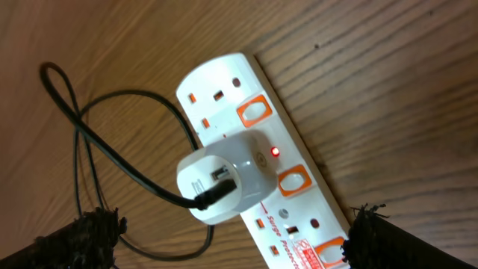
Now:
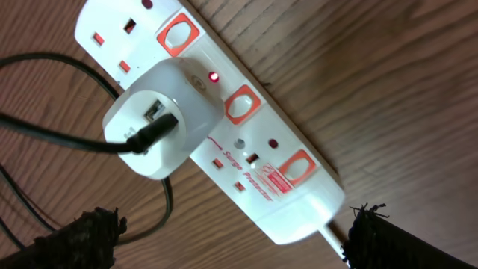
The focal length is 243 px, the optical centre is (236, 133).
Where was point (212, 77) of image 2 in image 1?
[274, 151]
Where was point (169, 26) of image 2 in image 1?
[249, 103]
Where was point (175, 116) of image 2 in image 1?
[236, 183]
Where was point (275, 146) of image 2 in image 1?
[316, 226]
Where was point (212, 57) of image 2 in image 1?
[277, 135]
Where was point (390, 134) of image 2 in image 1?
[444, 251]
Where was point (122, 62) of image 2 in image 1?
[204, 119]
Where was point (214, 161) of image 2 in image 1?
[257, 220]
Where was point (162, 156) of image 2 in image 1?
[217, 211]
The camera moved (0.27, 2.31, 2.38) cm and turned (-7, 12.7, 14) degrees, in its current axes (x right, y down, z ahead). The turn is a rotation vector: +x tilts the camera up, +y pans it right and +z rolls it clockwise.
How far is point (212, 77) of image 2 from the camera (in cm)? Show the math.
Match in image 1: (274, 151)
Lens distortion: small
Without the rotation = (274, 151) rotated by (7, -12.7, -14) degrees = (220, 118)
Disparity in y = 118 - 77 = 41 px
Pixels from centre = 118 - 133 = -15 px
Depth = (focal length × move down - pixels from centre × move ahead) / disparity = (243 × 2.31 - (-15) × 2.38) / 41 = (561.33 - (-35.7)) / 41 = 597.03 / 41 = 14.6 cm
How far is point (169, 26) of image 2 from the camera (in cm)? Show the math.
Match in image 1: (249, 103)
Lens distortion: small
Without the rotation = (249, 103) rotated by (7, -12.7, -14) degrees = (183, 76)
Disparity in y = 76 - 26 = 50 px
Pixels from centre = 76 - 133 = -57 px
Depth = (focal length × move down - pixels from centre × move ahead) / disparity = (243 × 2.31 - (-57) × 2.38) / 50 = (561.33 - (-135.66)) / 50 = 696.99 / 50 = 13.9 cm
